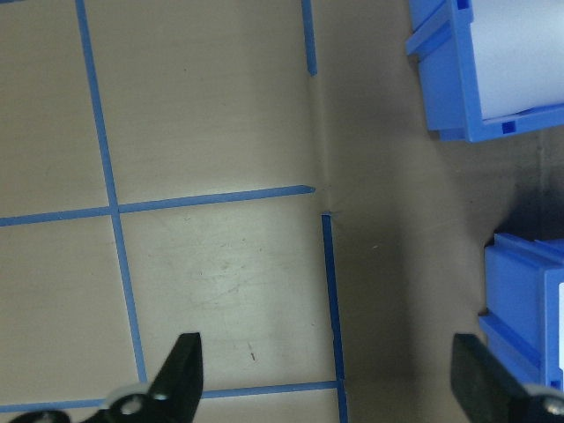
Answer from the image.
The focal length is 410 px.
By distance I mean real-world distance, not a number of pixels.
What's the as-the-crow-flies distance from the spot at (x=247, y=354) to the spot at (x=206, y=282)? The distance is about 101mm.
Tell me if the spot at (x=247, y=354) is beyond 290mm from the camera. Yep
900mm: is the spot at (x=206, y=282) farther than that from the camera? Nope
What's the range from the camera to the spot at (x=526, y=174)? Estimated at 446mm.
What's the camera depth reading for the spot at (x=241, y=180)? The camera is 459mm from the spot at (x=241, y=180).
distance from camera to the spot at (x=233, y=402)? 502mm from the camera.
